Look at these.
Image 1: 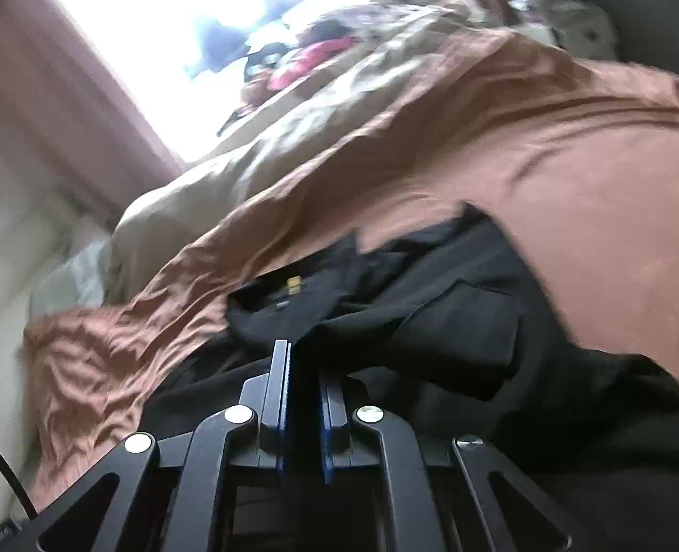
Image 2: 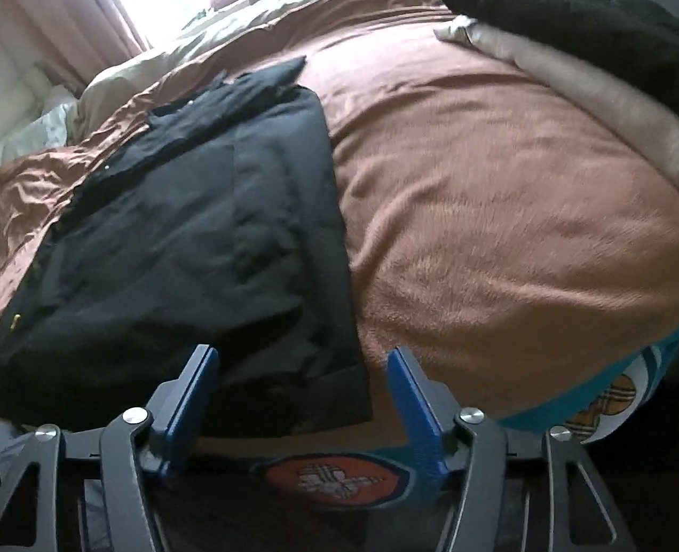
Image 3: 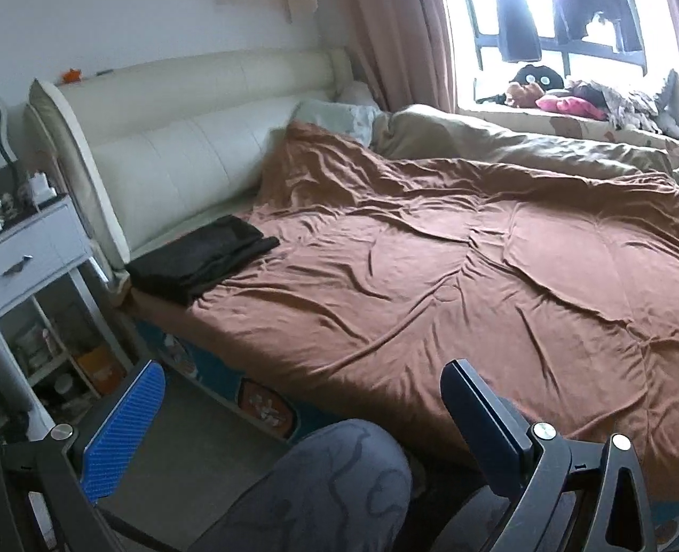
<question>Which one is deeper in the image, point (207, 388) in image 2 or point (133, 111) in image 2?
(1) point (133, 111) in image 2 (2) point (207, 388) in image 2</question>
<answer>1</answer>
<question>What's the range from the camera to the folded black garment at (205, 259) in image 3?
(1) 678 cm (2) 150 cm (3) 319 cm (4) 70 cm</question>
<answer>4</answer>
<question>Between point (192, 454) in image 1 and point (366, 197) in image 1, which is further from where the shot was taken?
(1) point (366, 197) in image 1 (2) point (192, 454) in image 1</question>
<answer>1</answer>
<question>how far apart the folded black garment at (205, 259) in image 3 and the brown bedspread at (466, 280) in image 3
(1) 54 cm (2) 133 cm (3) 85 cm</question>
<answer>1</answer>
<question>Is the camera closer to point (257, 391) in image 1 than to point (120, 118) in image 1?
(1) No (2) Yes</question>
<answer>2</answer>
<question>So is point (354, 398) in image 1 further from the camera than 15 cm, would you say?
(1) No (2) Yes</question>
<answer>1</answer>
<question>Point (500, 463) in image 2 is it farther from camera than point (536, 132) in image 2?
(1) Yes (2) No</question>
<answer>2</answer>
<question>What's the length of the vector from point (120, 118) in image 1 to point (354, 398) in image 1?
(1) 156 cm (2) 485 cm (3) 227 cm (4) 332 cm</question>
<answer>1</answer>
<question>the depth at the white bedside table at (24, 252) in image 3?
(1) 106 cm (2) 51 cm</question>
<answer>2</answer>
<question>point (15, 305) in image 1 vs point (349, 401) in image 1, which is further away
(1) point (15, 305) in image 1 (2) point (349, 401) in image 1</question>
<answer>1</answer>
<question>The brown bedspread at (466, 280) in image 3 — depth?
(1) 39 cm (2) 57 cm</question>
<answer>2</answer>
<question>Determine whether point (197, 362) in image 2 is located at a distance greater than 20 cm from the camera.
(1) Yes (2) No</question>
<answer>2</answer>
